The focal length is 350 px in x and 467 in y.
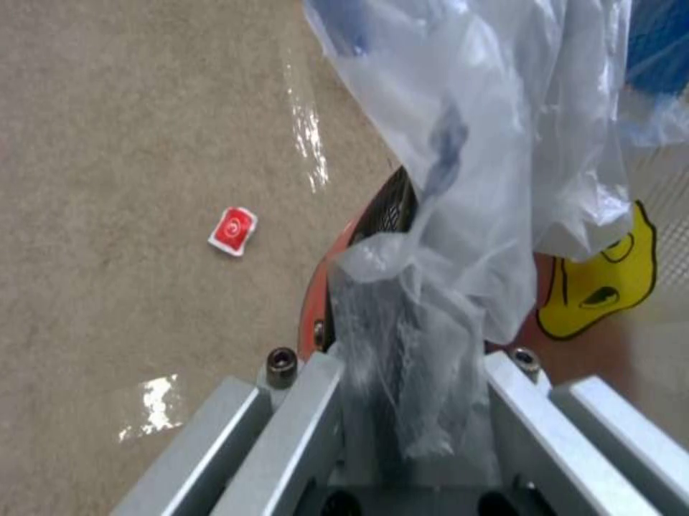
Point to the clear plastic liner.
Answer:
(460, 216)

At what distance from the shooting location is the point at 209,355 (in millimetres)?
413

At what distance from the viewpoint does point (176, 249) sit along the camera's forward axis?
0.440 metres

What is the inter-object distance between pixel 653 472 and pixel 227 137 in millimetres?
518

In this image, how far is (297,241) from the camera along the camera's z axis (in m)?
0.482

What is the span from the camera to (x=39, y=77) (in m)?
0.463

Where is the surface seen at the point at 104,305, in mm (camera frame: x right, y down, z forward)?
(-276, 41, 402)

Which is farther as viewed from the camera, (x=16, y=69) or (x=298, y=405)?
(x=16, y=69)

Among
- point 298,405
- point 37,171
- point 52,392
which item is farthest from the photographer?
point 37,171

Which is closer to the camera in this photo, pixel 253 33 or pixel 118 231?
pixel 118 231

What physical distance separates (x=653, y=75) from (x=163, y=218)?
1.538ft

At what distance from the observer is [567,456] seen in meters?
0.063

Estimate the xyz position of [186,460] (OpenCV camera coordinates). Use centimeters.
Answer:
(-3.0, 2.8, 6.6)

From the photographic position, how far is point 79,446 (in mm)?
358

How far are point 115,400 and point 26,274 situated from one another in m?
0.150

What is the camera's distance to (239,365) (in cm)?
41.8

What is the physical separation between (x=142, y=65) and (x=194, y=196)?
0.585 ft

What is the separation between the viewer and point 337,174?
1.736 ft
